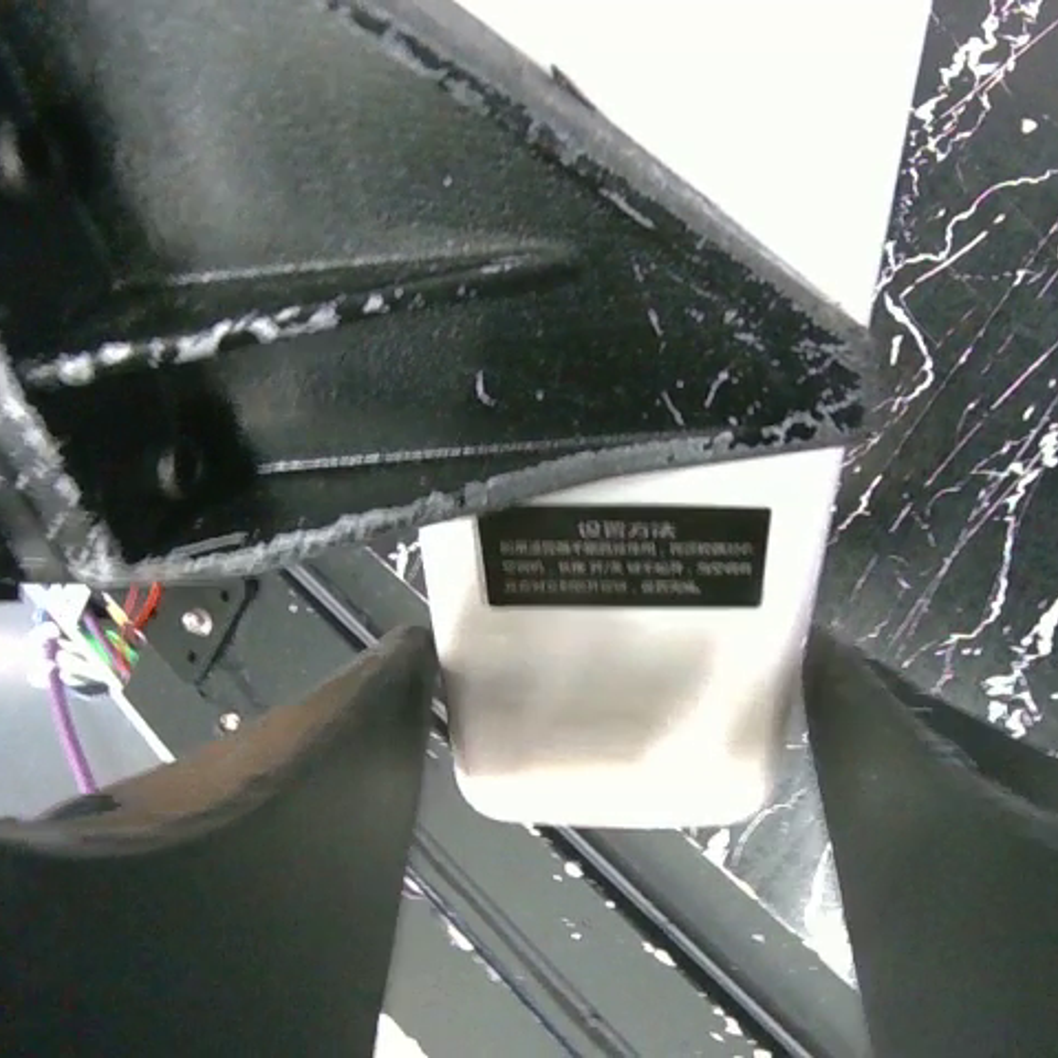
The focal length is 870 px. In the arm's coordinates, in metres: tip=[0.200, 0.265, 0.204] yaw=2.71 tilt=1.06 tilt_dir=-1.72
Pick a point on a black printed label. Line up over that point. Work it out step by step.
Black printed label: at (547, 556)
Going straight down, the gripper lands at: (622, 650)
Error right in the picture ~ 0.011 m (measured in the arm's xy plane; from this camera angle, the point appears left of the landing spot)
Error up in the picture ~ 0.013 m
Picture right, in the arm's axes = (cos(yaw), sin(yaw)) = (cos(2.71), sin(2.71)) = (-0.908, 0.418)
Picture up, in the arm's axes = (-sin(yaw), cos(yaw)) = (-0.418, -0.908)
Move = error right * picture right + error up * picture up = 0.011 * (-0.908, 0.418) + 0.013 * (-0.418, -0.908) = (-0.015, -0.007) m
Goal = tip + move = (0.200, 0.265) + (-0.015, -0.007) = (0.185, 0.258) m
Distance to move = sqrt((-0.015)**2 + (-0.007)**2) = 0.017 m
Already lined up (within 0.02 m)? 0.017 < 0.02, so yes
